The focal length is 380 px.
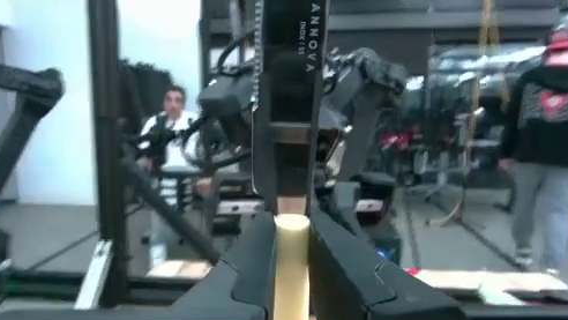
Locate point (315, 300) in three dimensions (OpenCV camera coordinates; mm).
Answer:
(8, 36, 95)

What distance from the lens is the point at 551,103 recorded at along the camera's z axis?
7.814 ft

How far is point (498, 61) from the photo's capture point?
388.4 centimetres

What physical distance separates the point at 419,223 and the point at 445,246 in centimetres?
60.3

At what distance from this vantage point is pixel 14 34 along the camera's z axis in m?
3.682

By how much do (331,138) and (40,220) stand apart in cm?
417.6

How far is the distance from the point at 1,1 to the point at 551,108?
4.848 meters

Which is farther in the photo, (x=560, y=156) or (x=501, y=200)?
(x=501, y=200)

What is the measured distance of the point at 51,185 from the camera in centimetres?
385.7

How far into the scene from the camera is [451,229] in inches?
145.71

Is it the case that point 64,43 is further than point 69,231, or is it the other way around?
point 64,43

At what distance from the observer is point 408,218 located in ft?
13.068

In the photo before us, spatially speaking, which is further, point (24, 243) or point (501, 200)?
point (501, 200)

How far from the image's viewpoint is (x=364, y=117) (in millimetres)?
584

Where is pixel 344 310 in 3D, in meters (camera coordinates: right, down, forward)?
(0.012, 0.030, 0.075)

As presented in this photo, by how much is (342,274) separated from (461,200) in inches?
180.34

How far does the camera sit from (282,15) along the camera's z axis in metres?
0.081

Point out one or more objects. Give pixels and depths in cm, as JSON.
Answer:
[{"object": "pale yellow handle", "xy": [291, 251], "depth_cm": 9.6}]
